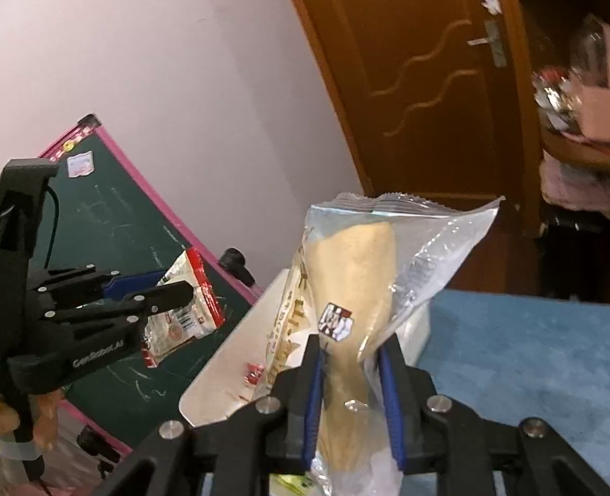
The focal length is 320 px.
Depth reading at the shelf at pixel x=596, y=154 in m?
Depth: 0.495 m.
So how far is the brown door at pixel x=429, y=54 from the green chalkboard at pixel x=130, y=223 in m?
I'd say 1.188 m.
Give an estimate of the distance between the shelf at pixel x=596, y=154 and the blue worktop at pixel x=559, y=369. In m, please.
That's roughly 0.570 m.
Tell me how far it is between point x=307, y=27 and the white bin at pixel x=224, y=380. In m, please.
Roughly 1.421 m.
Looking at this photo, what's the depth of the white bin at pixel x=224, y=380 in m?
0.449 m from the camera.
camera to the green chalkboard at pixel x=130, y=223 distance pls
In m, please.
Roughly 0.647 m from the viewpoint.
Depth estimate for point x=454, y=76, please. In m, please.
About 1.043 m.
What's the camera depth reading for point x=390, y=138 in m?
1.420 m.
